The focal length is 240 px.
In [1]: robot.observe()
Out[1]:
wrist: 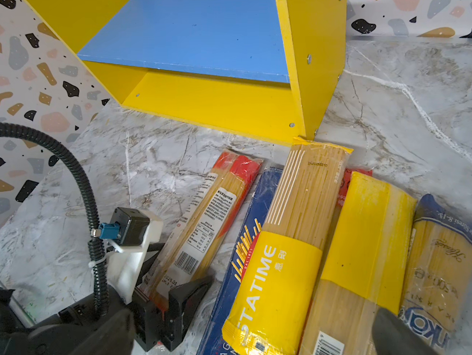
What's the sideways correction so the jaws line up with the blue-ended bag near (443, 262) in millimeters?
right 198 millimeters
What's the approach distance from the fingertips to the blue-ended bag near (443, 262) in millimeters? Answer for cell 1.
about 127 millimeters
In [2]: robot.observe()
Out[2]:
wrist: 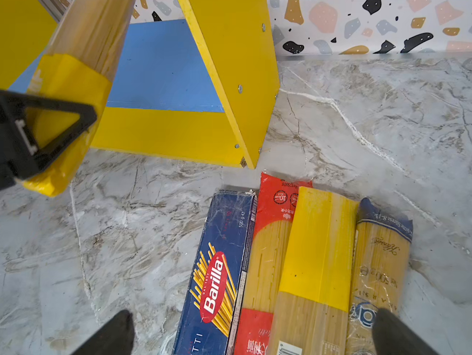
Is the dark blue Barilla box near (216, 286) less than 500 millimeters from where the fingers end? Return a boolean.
true
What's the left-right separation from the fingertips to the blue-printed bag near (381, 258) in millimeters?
right 153 millimeters
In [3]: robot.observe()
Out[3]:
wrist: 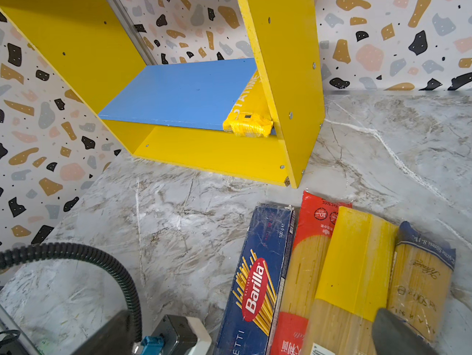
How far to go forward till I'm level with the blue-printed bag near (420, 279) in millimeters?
about 149 millimeters
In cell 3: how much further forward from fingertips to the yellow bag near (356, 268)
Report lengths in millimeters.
about 173 millimeters
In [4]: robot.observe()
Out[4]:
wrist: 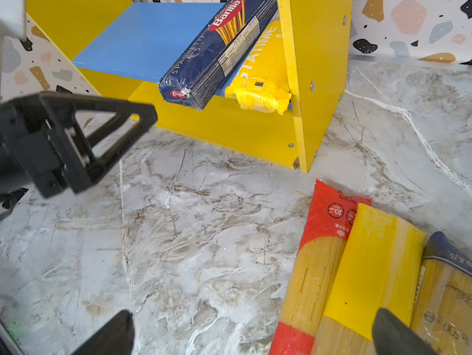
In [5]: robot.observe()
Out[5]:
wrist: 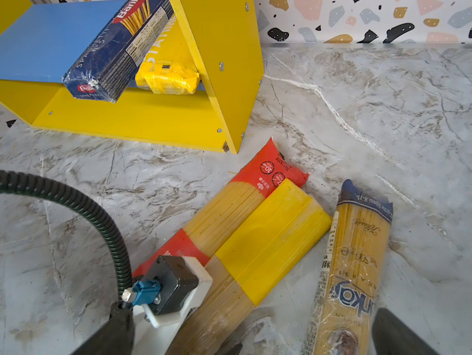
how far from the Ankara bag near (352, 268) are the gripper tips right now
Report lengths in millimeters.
about 216 millimeters
